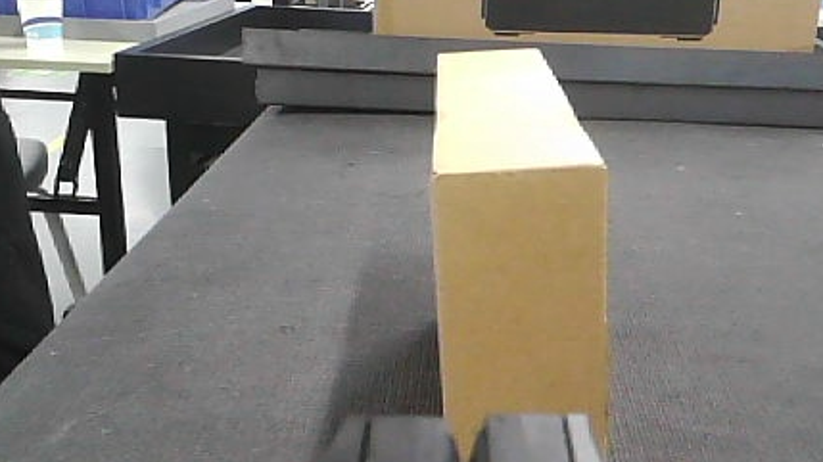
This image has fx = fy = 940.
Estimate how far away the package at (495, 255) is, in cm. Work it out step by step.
Actual size ≈ 5.5 cm
Opposite edges: (434, 255), (607, 255)
Apparent size = 607 - 434 = 173 px
Depth = focal length * actual size / apparent size = 940 * 5.5 / 173 = 29.9 cm
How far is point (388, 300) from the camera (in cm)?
55.6
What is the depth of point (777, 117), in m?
0.981
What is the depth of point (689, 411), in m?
0.445
